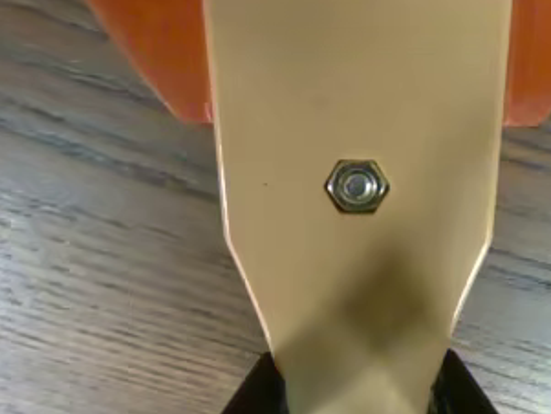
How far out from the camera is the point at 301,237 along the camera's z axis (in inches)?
2.81

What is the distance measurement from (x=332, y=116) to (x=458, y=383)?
0.131 feet

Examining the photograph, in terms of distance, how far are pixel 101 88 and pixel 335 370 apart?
53 millimetres

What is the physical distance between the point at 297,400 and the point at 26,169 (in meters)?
0.06

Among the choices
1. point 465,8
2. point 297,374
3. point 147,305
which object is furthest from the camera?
point 147,305

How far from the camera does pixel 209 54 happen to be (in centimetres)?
6.4

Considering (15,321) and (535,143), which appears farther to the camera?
(15,321)

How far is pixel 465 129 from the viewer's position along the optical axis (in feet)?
0.21

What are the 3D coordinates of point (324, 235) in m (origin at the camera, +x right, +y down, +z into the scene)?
(0.006, 0.003, 0.071)

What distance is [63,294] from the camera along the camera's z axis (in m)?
0.11

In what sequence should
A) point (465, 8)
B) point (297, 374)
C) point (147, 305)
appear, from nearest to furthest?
1. point (465, 8)
2. point (297, 374)
3. point (147, 305)

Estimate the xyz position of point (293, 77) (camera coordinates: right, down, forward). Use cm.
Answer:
(0.2, -1.4, 6.3)

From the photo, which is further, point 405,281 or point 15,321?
point 15,321

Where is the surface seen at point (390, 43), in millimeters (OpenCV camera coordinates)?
(12, -17, 61)

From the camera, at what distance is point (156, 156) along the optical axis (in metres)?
0.09

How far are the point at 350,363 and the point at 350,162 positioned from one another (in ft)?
0.09

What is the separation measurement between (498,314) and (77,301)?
70 millimetres

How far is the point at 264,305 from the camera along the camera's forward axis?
0.08 metres

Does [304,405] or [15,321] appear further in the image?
[15,321]

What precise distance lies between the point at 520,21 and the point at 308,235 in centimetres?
3.5

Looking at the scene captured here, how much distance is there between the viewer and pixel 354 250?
7.1 cm

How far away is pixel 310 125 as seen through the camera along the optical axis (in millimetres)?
65

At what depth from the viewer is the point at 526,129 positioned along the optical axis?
82mm
